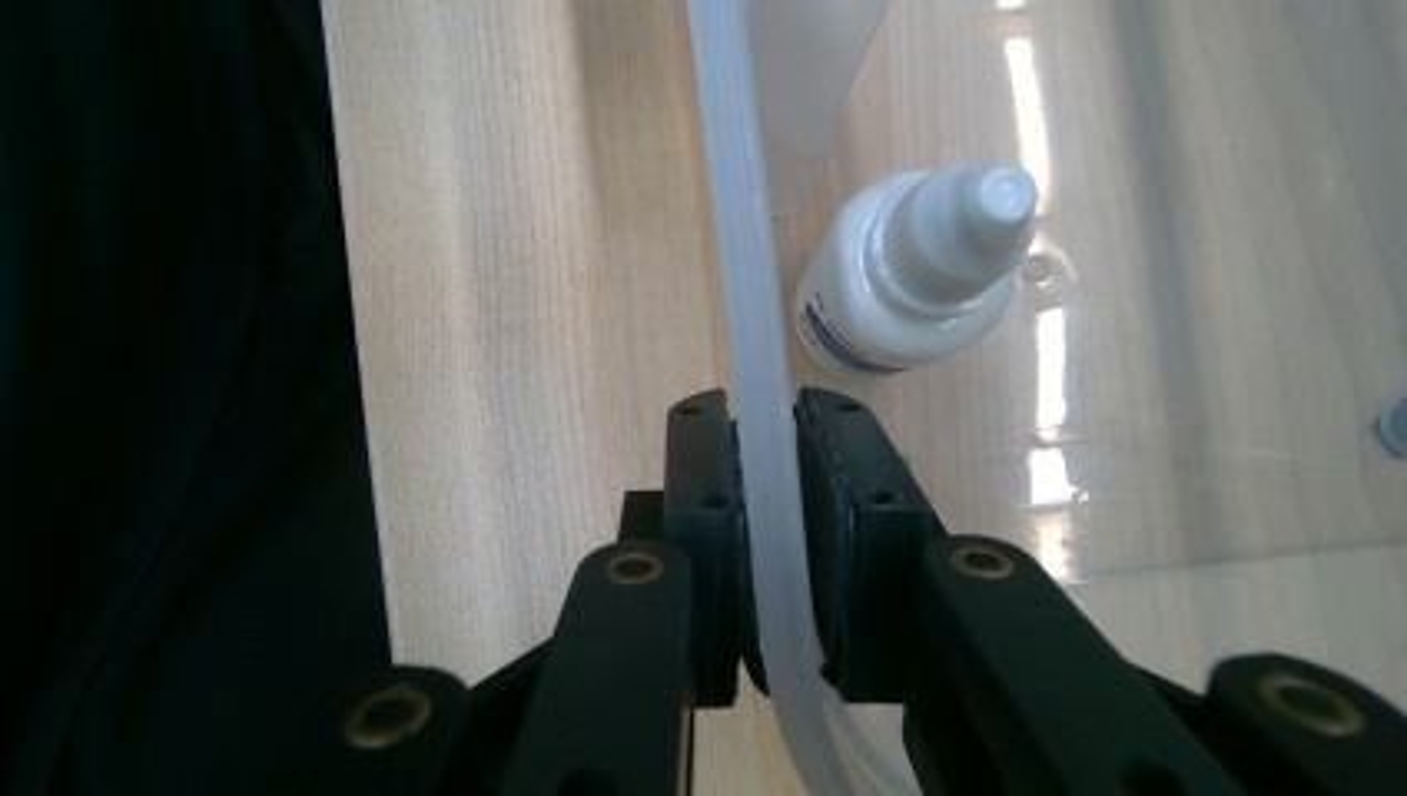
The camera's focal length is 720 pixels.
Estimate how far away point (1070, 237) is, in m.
0.17
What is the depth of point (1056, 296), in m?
0.17
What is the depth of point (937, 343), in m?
0.11
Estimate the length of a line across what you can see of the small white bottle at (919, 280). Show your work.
Real size ≈ 2.9 cm
Edges: (902, 173), (933, 360)
Size in pixels = √((933 - 902)² + (360 - 173)²) = 190 px
